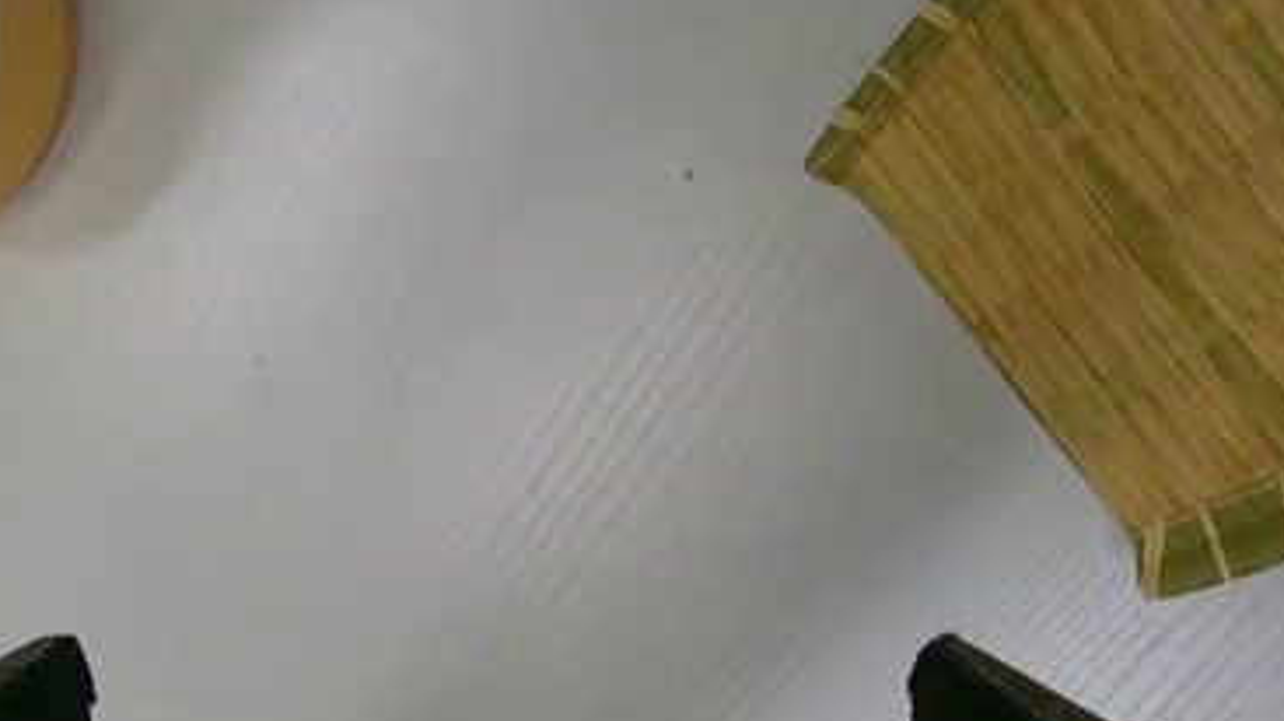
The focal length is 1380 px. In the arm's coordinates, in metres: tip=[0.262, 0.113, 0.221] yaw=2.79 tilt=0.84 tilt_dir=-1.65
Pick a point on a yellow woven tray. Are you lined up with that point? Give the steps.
Yellow woven tray: pixel (1261, 134)
Going straight down, the gripper lands at: (740, 503)
Error right in the image ≈ 0.114 m
Error up in the image ≈ 0.085 m
Image right, in the arm's axes = (cos(yaw), sin(yaw)) = (cos(2.79), sin(2.79)) = (-0.939, 0.344)
Image up, in the arm's axes = (-sin(yaw), cos(yaw)) = (-0.344, -0.939)
Move = error right × image right + error up × image up = 0.114 × (-0.939, 0.344) + 0.085 × (-0.344, -0.939) = (-0.136, -0.041) m
Target = tip + move = (0.262, 0.113) + (-0.136, -0.041) = (0.126, 0.072) m
Distance to move = √((-0.136)² + (-0.041)²) = 0.142 m
Lined up (within 0.02 m)? 0.142 ≥ 0.02, so no
